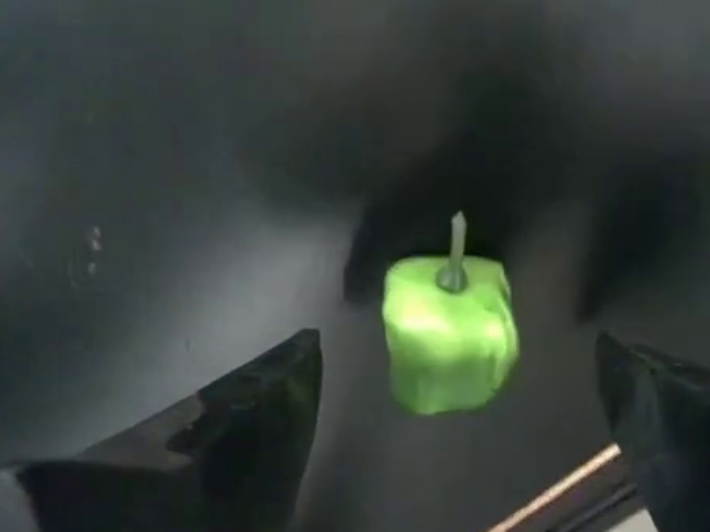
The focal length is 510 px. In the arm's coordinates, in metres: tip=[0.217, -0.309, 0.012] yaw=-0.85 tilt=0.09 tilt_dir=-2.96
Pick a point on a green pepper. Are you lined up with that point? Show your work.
Green pepper: at (451, 334)
Spot straight below the gripper: (462, 350)
Error right in the picture: about -0.002 m
Error up in the picture: about 0.010 m
Picture right, in the arm's axes = (cos(yaw), sin(yaw)) = (cos(-0.85), sin(-0.85)) = (0.660, -0.751)
Picture up, in the arm's axes = (-sin(yaw), cos(yaw)) = (0.751, 0.660)
Move = error right * picture right + error up * picture up = -0.002 * (0.660, -0.751) + 0.010 * (0.751, 0.660) = (0.006, 0.008) m
New position = tip + move = (0.217, -0.309) + (0.006, 0.008) = (0.223, -0.301) m
Distance to move = sqrt(0.006^2 + 0.008^2) = 0.010 m
Lined up (within 0.02 m)? 0.010 < 0.02, so yes
